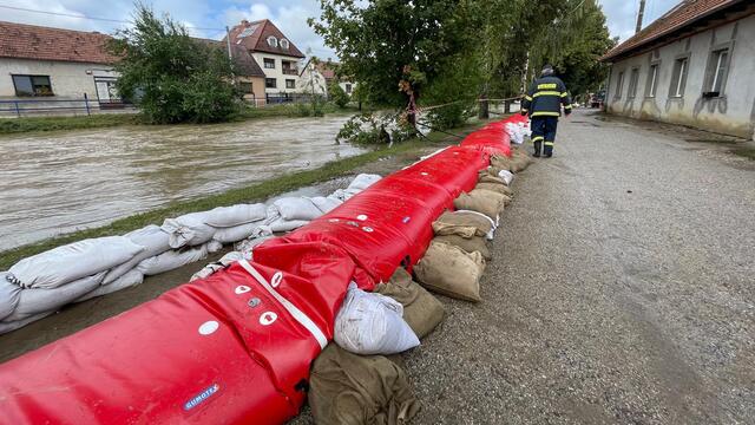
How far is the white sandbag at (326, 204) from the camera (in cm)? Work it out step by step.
Endpoints: (312, 202), (342, 201)
Physical span ≈ 32.9 cm
Span in pixels = √((342 - 312)² + (202 - 201)²) = 30 px
Focal length ≈ 390 px
Distance = focal length × physical span / span in pixels = 390 × 32.9 / 30 = 427.7 cm
